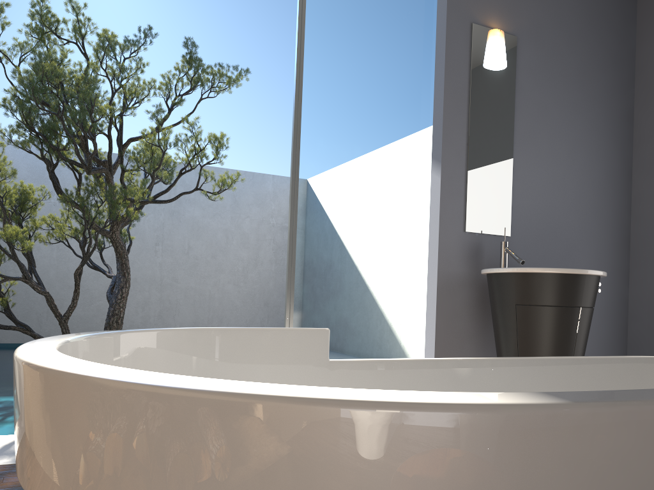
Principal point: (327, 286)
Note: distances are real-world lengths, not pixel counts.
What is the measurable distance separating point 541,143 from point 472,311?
4.01 ft

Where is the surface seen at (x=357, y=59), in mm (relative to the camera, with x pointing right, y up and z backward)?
(173, 1292, -3223)

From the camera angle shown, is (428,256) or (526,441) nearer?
(526,441)

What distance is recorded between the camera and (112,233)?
17.8ft

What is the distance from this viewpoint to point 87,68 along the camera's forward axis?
4569 mm

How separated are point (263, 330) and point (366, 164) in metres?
2.22

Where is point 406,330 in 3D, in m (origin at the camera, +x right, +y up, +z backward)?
(0.47, -0.27, -3.36)

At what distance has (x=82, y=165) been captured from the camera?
4.75 m

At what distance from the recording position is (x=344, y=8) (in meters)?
3.19

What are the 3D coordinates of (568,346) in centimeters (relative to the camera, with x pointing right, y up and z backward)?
(123, -31, -288)

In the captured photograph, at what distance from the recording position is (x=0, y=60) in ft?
14.8

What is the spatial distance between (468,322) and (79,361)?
3.08 meters

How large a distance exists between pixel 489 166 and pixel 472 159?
0.45 ft

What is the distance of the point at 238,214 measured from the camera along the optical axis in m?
8.96

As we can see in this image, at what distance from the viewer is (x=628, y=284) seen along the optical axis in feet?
13.2

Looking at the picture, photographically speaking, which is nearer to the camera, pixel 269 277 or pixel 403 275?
pixel 403 275

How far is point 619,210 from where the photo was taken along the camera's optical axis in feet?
13.1

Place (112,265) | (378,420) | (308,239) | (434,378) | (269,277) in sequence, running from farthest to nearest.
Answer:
(269,277), (112,265), (308,239), (434,378), (378,420)

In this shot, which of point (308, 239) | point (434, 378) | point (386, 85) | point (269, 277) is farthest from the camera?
point (269, 277)

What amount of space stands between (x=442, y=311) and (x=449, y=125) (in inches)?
43.5

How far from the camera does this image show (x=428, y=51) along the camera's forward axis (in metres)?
3.43

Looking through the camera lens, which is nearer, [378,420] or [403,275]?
[378,420]

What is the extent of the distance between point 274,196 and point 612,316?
622cm
